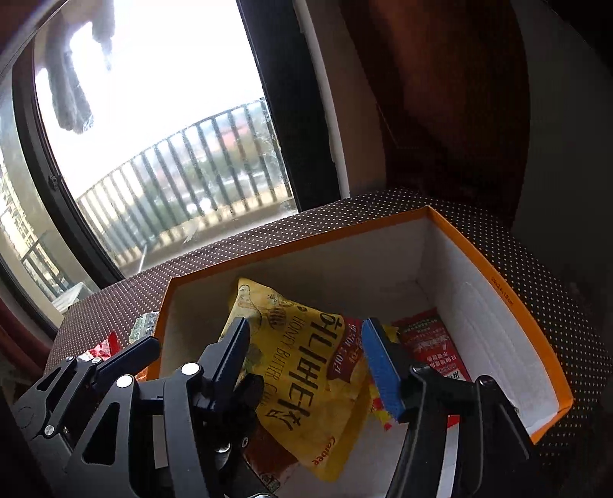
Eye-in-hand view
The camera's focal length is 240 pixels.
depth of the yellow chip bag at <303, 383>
14.2cm.
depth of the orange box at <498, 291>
13.2cm.
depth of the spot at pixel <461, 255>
17.5cm.
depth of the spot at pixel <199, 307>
23.9cm.
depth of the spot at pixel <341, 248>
22.6cm.
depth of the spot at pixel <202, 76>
39.3cm.
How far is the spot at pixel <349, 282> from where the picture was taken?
25.4cm.
